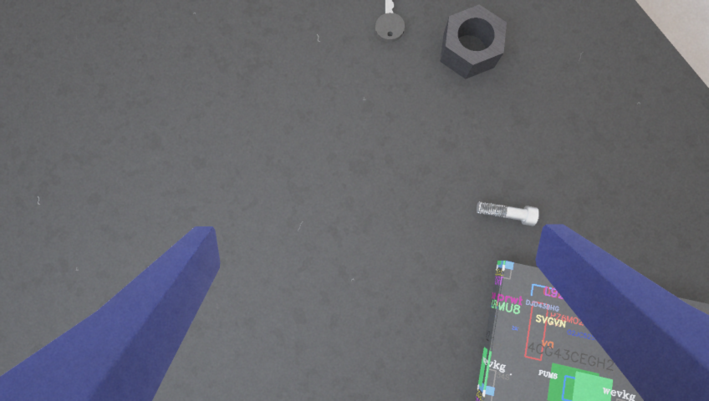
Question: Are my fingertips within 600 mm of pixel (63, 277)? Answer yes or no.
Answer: yes

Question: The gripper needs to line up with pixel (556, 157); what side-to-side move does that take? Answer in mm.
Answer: right by 133

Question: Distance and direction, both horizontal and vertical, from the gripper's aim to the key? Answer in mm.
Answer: right by 22 / up by 71

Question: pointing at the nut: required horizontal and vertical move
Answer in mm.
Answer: right by 84 / up by 68

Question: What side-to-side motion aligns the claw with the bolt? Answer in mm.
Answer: right by 95

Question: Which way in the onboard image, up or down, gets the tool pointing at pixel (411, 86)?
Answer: up

